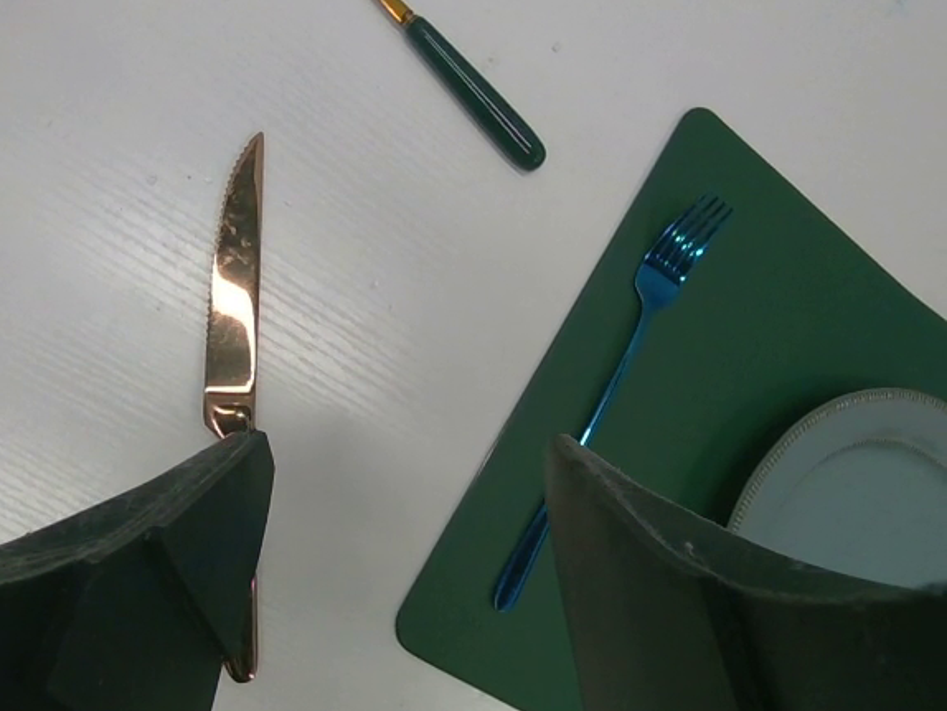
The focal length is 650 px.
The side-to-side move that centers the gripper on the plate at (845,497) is 22.3 cm to the right.
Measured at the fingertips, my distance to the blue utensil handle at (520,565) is 16.4 cm.
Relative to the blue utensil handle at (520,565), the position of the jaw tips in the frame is higher.
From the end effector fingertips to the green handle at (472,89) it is 19.1 cm.
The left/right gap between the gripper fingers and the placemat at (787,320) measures 19.2 cm to the right.
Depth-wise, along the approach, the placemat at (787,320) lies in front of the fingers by 15.3 cm.
